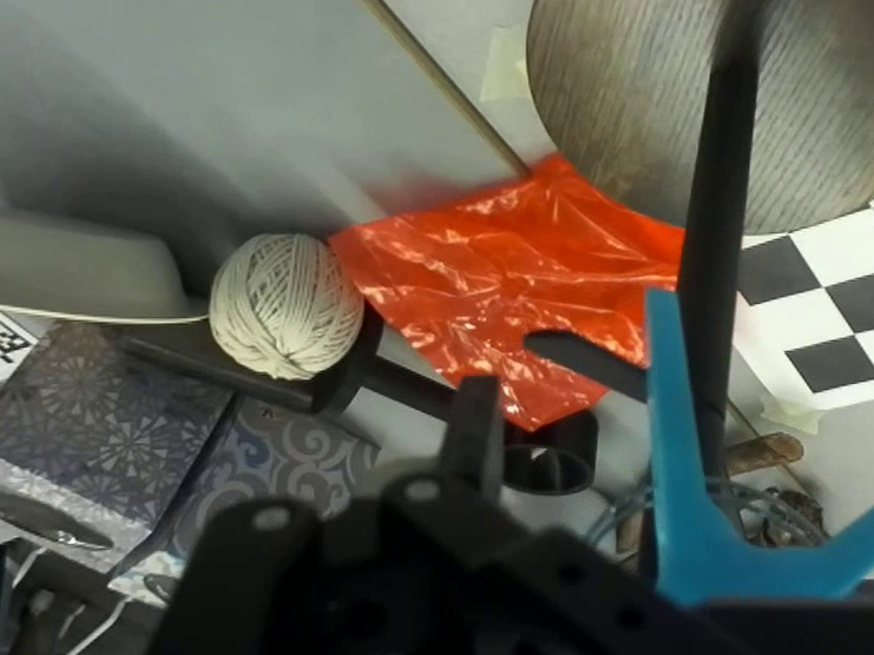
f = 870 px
- What does the yarn ball at (283,304) measure across in inches? No need to be exact.
- The span of the yarn ball at (283,304) from edge to edge is 3 inches.
- Along the viewing direction, how far away is the yarn ball at (283,304) in inches? No need to be exact.
- Relative to the camera, the yarn ball at (283,304) sits at a depth of 17 inches.
- How much distance lies between the yarn ball at (283,304) and the orange-red plastic sheet at (504,265), point to point in inches? No need to be exact.
- The direct distance between the yarn ball at (283,304) and the orange-red plastic sheet at (504,265) works out to 4 inches.
